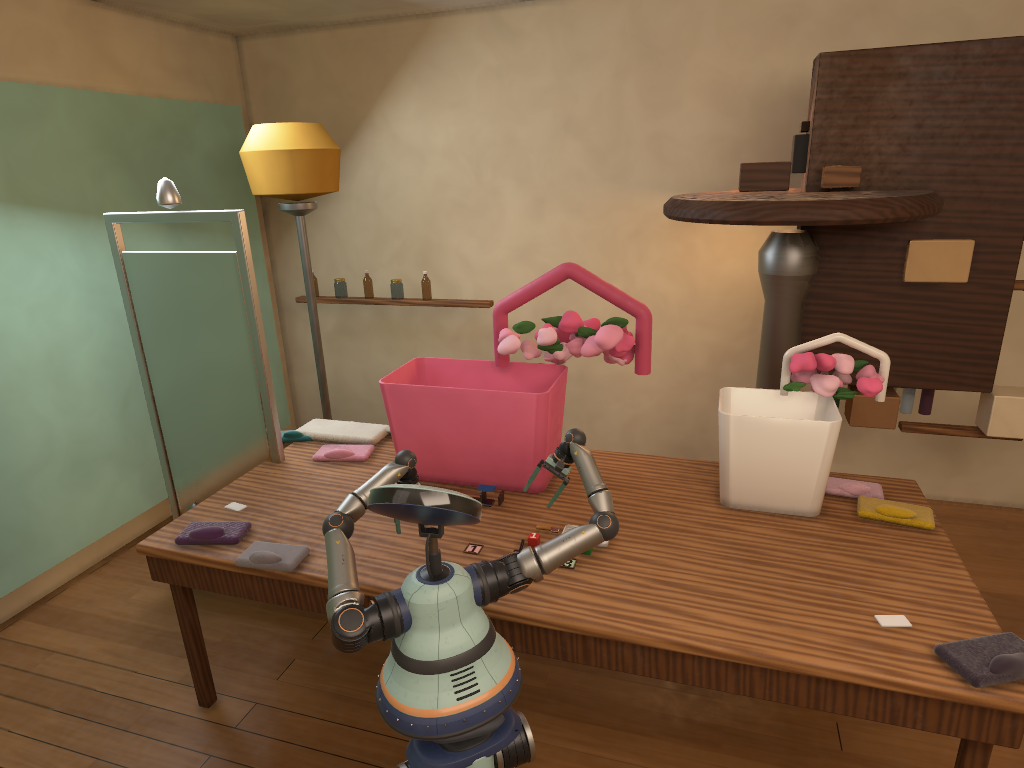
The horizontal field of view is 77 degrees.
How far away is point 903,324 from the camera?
3.229 meters

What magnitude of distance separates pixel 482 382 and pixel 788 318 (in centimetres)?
156.8

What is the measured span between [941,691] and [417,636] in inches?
54.98

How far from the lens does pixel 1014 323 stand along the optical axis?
385.5 centimetres

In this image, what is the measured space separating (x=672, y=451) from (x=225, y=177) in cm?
379.0

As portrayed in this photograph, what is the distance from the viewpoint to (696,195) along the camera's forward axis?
330.0 centimetres

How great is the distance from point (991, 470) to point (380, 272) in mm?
4423

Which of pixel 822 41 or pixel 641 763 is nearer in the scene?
pixel 641 763

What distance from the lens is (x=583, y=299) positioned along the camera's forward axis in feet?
15.127

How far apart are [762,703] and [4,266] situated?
13.560 feet

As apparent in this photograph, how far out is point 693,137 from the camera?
13.348ft

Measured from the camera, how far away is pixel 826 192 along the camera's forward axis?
10.185 feet

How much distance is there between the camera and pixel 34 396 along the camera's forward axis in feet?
11.261

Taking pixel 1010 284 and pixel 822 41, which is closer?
pixel 1010 284

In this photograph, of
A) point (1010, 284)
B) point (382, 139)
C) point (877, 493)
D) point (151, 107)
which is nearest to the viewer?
point (877, 493)

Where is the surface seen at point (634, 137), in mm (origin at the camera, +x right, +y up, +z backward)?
(789, 1589, -4173)

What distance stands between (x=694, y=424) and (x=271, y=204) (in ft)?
12.081

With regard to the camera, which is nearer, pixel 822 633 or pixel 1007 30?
pixel 822 633

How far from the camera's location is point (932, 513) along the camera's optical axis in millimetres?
2487

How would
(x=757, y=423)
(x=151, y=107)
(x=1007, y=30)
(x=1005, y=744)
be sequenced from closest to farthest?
1. (x=1005, y=744)
2. (x=757, y=423)
3. (x=1007, y=30)
4. (x=151, y=107)

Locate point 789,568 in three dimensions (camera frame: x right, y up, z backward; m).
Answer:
(0.959, -0.638, -2.238)

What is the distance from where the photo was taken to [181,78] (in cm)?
434.9

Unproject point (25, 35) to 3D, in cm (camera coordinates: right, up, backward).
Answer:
(-254.0, 181.9, -338.1)
